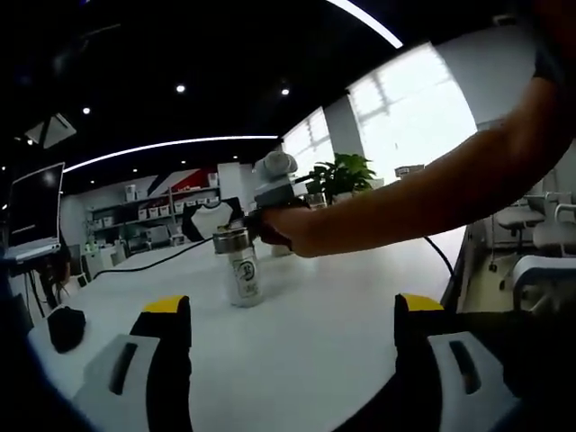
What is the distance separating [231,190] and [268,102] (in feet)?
9.028

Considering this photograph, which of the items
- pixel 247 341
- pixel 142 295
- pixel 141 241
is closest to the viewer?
pixel 247 341

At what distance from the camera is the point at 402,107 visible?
1.885 metres

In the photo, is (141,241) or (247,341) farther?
(141,241)

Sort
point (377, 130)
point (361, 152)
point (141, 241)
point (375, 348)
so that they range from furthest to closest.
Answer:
point (141, 241)
point (361, 152)
point (377, 130)
point (375, 348)

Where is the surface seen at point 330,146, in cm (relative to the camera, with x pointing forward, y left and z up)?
(320.9, -65.9, 123.6)

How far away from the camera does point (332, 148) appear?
3129 millimetres

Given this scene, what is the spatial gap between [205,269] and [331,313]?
12.92 inches

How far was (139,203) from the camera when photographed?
3841mm

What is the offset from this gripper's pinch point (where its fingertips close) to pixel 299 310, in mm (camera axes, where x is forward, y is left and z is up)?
(46, -8, -45)

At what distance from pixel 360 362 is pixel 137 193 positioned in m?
5.644

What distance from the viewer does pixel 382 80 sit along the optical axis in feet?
6.493

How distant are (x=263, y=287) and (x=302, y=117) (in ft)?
13.189

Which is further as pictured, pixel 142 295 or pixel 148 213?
pixel 148 213

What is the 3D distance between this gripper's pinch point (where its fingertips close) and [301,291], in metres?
0.102

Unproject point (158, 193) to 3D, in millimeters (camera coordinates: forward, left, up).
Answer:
(4169, 3680, 594)

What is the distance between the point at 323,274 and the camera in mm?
259

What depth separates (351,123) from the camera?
2.656 metres

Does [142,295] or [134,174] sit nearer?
[142,295]

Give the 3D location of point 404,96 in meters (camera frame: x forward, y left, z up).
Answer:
(1.802, -1.444, 1.545)

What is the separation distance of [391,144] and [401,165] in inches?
12.48

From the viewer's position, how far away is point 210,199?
477.1 centimetres

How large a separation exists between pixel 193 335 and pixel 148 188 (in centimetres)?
559.9

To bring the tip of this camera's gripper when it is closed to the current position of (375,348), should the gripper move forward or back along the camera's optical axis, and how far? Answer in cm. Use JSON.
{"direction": "back", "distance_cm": 3.0}

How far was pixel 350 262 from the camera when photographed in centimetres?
28.5

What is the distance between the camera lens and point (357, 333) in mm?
117

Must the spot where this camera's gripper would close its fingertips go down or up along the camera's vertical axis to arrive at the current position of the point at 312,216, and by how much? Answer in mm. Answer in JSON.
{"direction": "up", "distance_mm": 49}
